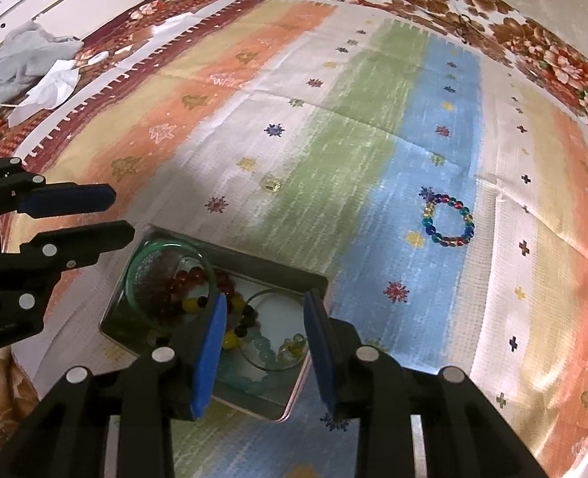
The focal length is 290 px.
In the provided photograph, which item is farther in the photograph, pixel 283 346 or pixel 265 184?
pixel 265 184

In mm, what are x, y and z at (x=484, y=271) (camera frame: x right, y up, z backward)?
(194, -34, -250)

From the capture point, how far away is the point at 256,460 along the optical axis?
0.152 meters

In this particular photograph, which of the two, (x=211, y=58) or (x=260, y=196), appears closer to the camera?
(x=260, y=196)

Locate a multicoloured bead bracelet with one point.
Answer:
(447,220)

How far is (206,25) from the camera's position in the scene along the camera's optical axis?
0.493 metres

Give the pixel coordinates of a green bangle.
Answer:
(166, 244)

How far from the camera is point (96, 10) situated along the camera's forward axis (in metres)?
0.529

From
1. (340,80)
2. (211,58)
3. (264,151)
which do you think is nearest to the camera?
(264,151)

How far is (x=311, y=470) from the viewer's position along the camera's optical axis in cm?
14.8

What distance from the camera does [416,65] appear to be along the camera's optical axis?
41.1cm

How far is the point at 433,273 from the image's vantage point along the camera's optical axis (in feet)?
0.824

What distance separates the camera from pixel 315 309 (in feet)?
0.352

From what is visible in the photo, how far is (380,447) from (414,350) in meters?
0.188

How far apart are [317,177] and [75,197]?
231 mm

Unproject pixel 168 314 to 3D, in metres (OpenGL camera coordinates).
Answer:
(-0.108, -0.067, -0.231)

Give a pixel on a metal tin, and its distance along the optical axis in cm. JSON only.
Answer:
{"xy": [123, 301], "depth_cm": 18.4}

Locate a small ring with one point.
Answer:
(273,184)

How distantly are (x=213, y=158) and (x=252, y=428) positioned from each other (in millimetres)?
271

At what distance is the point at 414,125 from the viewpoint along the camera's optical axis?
0.340 metres

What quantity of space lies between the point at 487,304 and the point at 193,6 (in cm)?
85.8

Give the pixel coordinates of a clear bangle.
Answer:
(266,363)
